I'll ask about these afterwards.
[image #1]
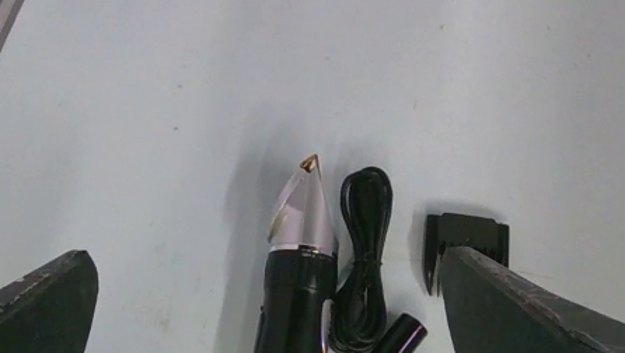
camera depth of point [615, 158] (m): 0.399
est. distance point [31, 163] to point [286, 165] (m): 0.168
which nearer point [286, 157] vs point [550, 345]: point [550, 345]
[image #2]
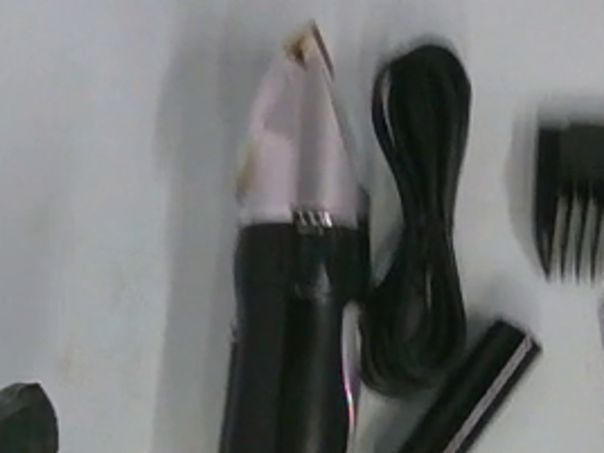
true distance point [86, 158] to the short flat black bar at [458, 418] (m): 0.147
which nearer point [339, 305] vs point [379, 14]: point [339, 305]
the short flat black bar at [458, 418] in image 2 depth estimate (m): 0.285
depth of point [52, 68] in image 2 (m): 0.333
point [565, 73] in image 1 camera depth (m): 0.425
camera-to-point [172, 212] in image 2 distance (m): 0.319
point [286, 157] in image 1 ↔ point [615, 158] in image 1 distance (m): 0.212
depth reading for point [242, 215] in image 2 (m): 0.286
